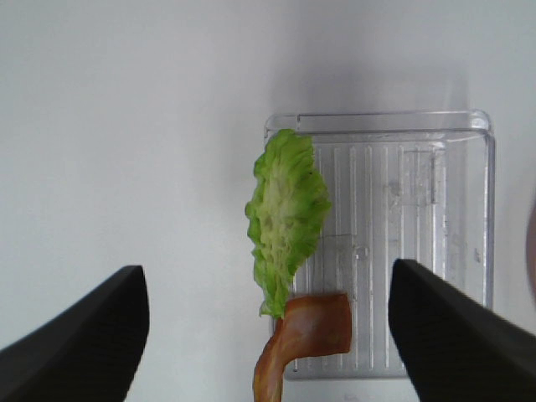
Lining the jaws up with the bacon at <315, 327> requires a translation of 3.7 cm to the right and 12.9 cm down.
The remaining forward travel before the fingers are even with the bacon at <315, 327> is 13.8 cm.
